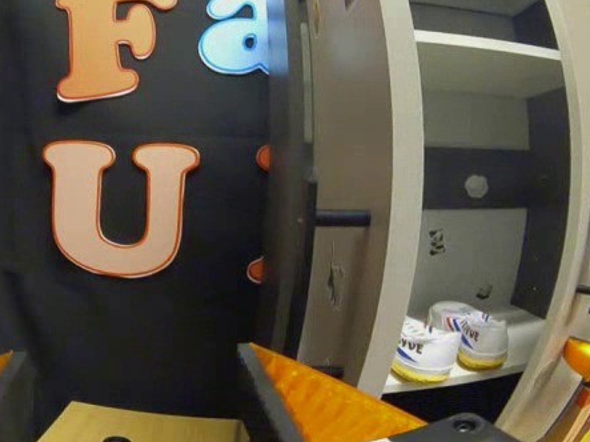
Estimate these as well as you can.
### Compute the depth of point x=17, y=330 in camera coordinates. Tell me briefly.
Point x=17, y=330 appears at a camera distance of 76.0 cm.

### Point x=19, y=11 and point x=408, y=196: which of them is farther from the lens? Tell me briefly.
In this photo, of point x=19, y=11 and point x=408, y=196, the more distant one is point x=19, y=11.

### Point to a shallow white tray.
I can't see the shallow white tray here.

